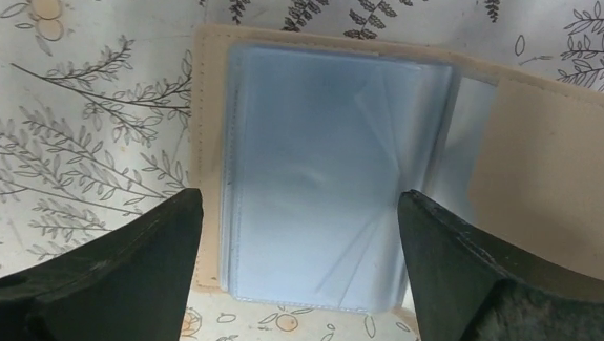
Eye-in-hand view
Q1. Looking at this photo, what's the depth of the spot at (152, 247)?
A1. Around 0.102 m.

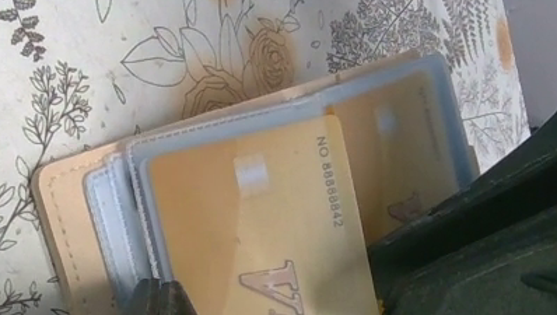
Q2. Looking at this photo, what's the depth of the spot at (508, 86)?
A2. Around 0.496 m.

